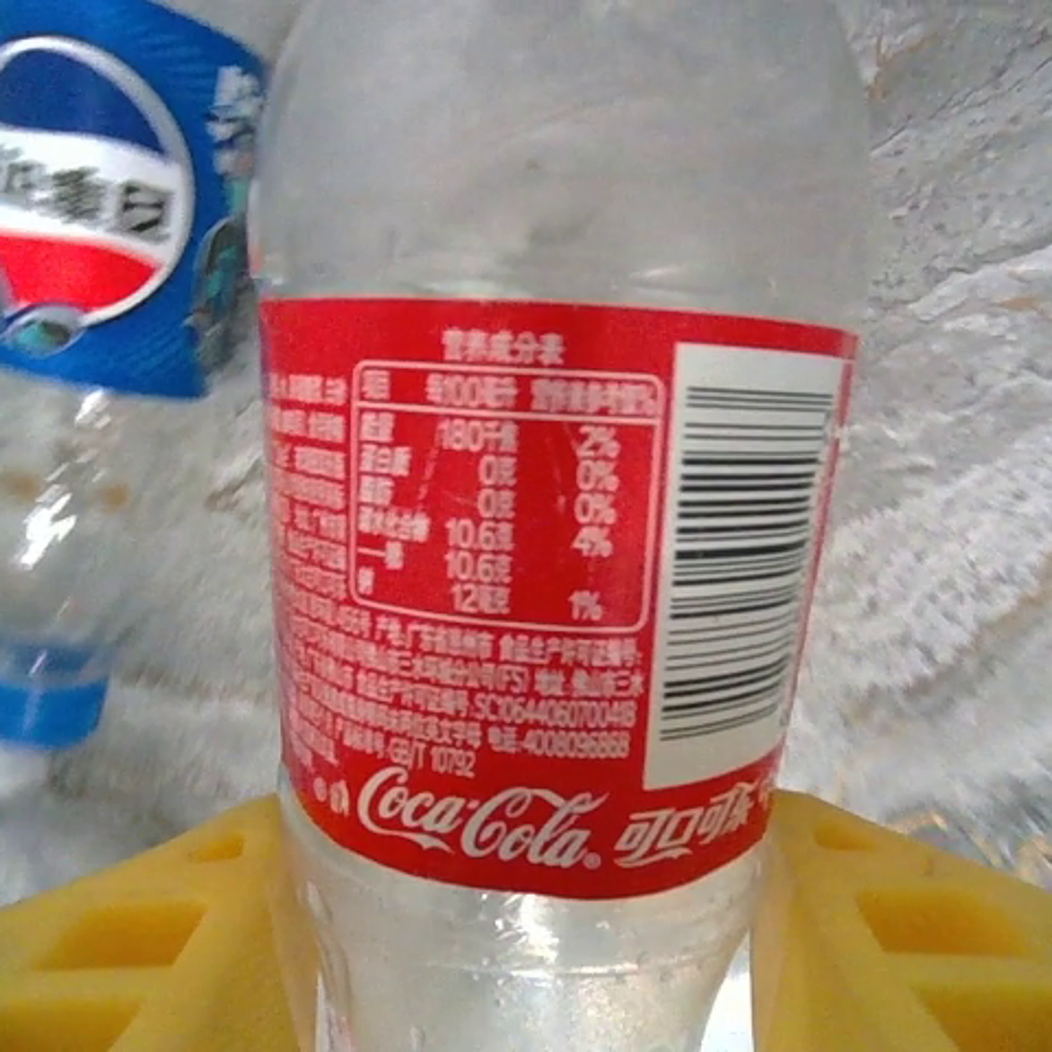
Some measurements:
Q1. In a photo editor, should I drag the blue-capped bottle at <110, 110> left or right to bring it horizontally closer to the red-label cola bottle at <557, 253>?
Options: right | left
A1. right

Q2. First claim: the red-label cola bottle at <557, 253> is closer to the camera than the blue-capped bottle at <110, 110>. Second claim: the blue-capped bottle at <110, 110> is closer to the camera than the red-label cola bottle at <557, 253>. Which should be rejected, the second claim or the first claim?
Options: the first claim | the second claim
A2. the second claim

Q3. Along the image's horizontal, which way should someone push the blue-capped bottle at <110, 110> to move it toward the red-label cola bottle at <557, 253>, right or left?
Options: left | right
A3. right

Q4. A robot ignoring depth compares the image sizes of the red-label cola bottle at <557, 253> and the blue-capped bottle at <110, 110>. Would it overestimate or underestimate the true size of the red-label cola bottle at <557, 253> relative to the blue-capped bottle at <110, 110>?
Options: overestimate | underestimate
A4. overestimate

